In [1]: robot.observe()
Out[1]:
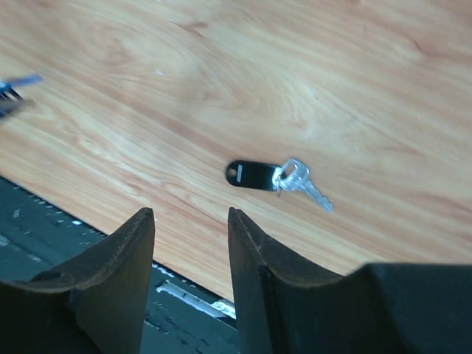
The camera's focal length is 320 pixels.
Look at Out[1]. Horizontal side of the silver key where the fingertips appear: left
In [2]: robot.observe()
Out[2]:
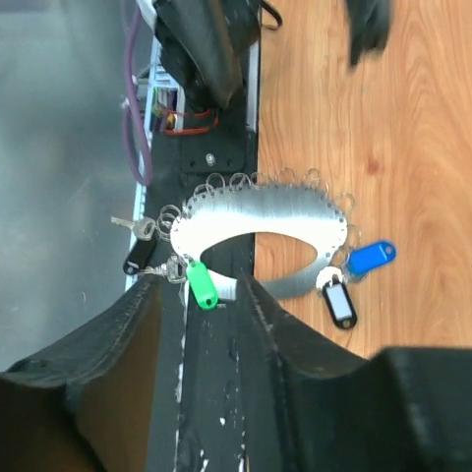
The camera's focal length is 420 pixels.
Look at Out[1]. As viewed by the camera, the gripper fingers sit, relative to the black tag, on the left.
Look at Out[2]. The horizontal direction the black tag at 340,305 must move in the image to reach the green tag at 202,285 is left.
